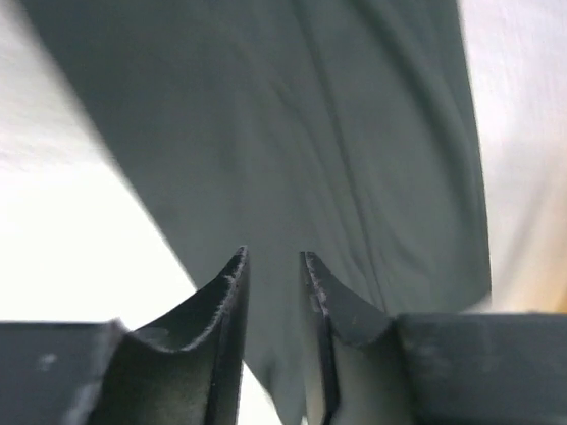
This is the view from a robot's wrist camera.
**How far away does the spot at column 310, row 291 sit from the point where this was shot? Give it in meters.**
0.106

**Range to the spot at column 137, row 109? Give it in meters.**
0.205

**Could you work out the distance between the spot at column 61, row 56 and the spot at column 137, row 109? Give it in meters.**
0.040

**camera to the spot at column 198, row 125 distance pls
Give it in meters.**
0.219

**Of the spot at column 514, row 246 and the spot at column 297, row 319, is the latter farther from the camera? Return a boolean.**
false

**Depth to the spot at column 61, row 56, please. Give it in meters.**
0.183

